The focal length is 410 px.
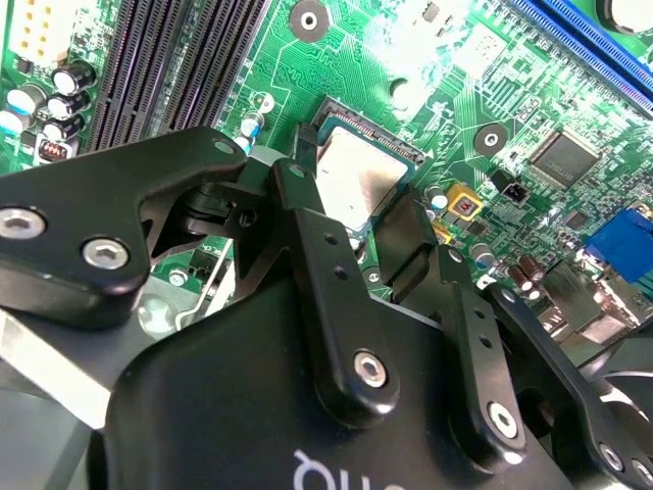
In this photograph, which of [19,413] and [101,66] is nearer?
[101,66]

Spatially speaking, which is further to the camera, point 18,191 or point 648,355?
point 648,355

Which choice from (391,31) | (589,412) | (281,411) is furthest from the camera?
(391,31)

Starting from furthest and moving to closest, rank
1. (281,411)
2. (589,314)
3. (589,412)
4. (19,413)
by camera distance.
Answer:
(19,413), (589,314), (589,412), (281,411)

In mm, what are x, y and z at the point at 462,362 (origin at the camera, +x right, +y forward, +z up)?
(28, 82, -24)

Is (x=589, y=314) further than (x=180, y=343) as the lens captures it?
Yes

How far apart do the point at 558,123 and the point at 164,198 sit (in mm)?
133

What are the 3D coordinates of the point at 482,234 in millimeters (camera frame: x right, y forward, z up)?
(66, 169, 4)

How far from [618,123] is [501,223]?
0.172ft

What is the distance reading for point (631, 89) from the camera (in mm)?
124

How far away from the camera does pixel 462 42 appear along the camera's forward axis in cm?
12.6

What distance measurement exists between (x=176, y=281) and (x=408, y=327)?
4.88 inches

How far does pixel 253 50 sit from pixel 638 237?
15.6 centimetres

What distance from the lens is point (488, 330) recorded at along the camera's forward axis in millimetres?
95

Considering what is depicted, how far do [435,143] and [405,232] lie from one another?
34 millimetres

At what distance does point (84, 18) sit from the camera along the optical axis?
0.398ft

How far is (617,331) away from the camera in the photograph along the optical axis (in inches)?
6.00

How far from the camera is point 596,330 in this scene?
15.4cm

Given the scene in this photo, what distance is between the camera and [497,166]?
151 mm

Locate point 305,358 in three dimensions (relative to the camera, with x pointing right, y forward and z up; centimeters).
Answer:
(-0.3, 7.1, -2.0)

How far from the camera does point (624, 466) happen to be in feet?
0.283

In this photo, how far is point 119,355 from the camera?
6.5 centimetres

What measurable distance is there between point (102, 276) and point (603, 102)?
0.522 feet
